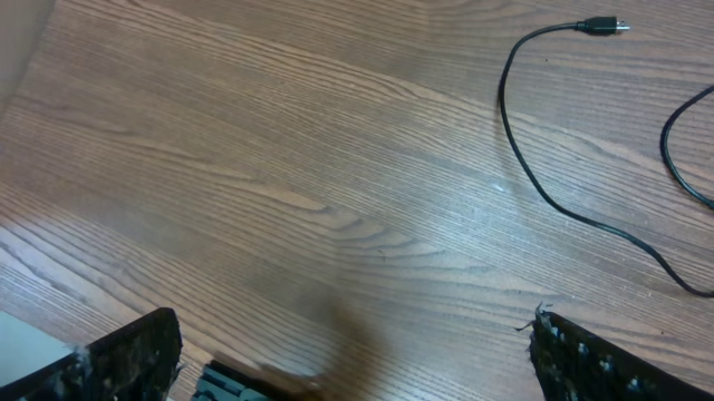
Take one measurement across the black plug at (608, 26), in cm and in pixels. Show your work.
True span ~ 5.2 cm
Edges: (576, 26), (628, 26)
Apparent span = 628 - 576 = 52 px
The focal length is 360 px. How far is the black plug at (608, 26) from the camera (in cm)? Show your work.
Distance = focal length * true span / apparent span = 360 * 5.2 / 52 = 36.0 cm
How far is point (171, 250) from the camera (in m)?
0.423
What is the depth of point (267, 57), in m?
0.434
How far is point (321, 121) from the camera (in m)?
0.415
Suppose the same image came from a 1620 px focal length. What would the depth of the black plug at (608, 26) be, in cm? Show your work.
Distance = focal length * true span / apparent span = 1620 * 5.2 / 52 = 162.0 cm
